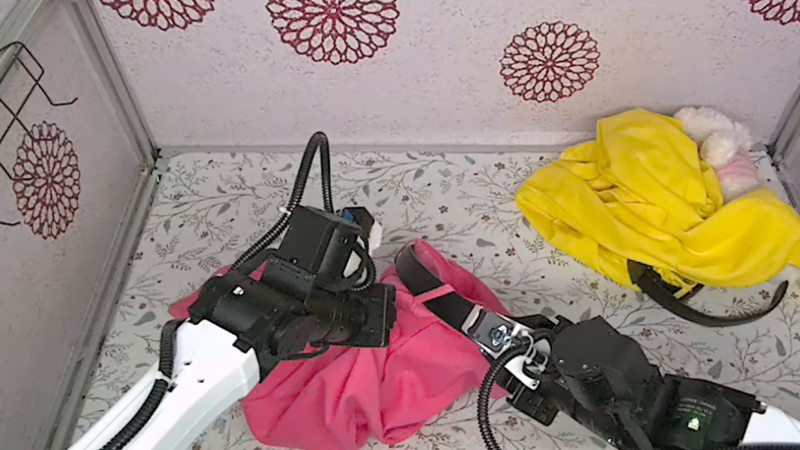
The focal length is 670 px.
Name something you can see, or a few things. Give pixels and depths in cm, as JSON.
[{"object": "white pink plush toy", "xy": [724, 142], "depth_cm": 102.5}]
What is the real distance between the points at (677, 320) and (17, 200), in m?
0.950
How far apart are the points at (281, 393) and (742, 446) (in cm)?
55.0
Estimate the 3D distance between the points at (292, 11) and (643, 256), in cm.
66.2
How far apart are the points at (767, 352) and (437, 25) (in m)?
0.706
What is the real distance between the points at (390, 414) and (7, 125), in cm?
58.5
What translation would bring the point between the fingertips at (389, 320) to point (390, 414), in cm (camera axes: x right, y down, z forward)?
-0.1, 12.1, 3.4
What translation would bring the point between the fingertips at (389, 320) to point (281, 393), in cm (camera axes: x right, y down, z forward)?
-14.1, 10.2, 5.8
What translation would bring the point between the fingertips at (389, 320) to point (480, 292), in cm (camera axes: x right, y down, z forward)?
11.9, -1.4, 17.0
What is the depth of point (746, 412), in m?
0.526
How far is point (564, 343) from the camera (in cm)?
56.3
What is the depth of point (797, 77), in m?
1.161
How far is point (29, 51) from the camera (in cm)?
85.5
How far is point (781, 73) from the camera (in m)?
1.167
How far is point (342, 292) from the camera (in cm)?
66.6
